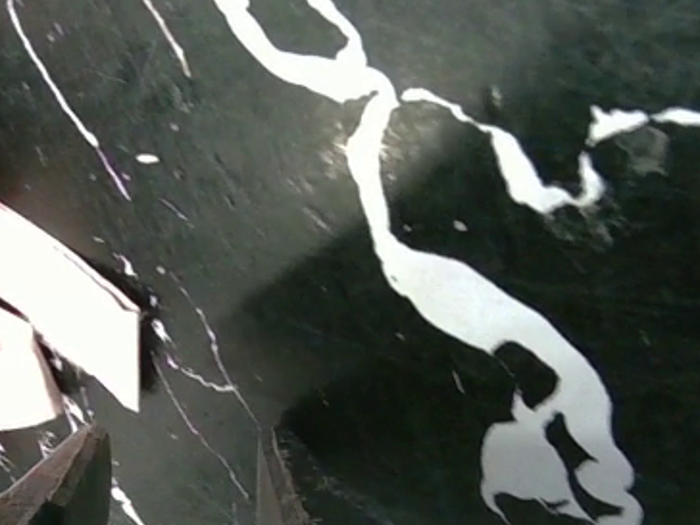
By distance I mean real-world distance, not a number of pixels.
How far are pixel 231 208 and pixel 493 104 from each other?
0.045 metres

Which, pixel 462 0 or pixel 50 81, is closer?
pixel 462 0

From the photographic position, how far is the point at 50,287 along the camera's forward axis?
0.158m

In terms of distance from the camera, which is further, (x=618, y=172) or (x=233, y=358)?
(x=233, y=358)

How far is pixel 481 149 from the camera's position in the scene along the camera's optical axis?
0.321 ft

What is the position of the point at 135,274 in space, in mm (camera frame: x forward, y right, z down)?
(147, -39, 2)

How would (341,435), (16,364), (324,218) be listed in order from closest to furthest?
(324,218) → (341,435) → (16,364)

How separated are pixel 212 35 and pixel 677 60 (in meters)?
0.056

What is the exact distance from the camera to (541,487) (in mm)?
119

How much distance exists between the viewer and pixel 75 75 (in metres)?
0.128

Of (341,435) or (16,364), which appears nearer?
(341,435)

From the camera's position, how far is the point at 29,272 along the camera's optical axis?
0.160 metres

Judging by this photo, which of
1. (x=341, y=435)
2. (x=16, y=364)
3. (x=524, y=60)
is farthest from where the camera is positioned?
(x=16, y=364)

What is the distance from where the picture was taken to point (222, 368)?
0.146 m

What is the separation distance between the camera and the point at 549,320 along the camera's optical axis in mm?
104

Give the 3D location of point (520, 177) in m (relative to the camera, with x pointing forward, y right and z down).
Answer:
(0.097, 0.018, -0.009)

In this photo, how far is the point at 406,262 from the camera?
112 mm

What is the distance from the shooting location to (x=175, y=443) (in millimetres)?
169

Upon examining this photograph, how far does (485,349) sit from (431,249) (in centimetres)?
1.5

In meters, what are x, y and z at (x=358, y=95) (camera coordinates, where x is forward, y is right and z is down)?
(0.103, 0.001, -0.020)

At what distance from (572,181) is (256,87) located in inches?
1.64

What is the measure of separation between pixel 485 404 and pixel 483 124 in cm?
4.0
